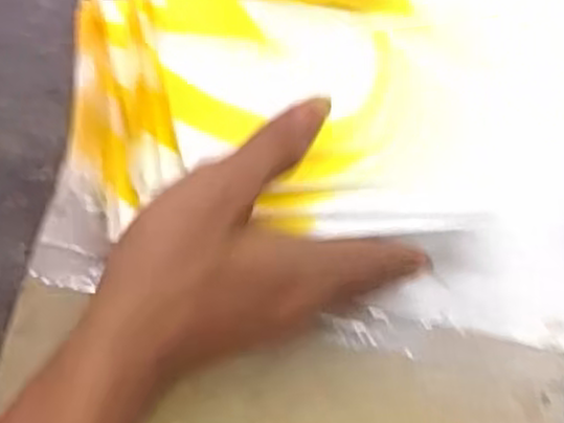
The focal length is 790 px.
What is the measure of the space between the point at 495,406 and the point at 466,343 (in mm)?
33

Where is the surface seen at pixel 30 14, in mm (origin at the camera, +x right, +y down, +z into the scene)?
(-407, -319, 1237)

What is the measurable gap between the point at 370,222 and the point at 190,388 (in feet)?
0.391

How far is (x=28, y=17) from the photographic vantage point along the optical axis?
48.58 inches

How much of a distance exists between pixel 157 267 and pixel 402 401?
0.174 metres

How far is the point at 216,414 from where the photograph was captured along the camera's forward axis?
1.259 ft

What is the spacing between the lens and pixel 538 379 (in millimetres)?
412

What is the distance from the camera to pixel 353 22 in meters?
0.397

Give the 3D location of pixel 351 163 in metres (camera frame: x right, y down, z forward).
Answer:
(0.031, -0.022, 0.362)

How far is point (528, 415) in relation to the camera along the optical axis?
40.6 cm

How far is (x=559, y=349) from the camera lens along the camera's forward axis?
0.424 m

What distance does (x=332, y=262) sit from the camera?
0.311 m

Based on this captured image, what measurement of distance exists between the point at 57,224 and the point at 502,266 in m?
0.240

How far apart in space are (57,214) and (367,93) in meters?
0.176

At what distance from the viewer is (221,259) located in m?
0.283

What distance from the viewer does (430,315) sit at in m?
0.418

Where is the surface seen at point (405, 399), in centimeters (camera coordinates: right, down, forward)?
(6.0, 9.2, 39.9)
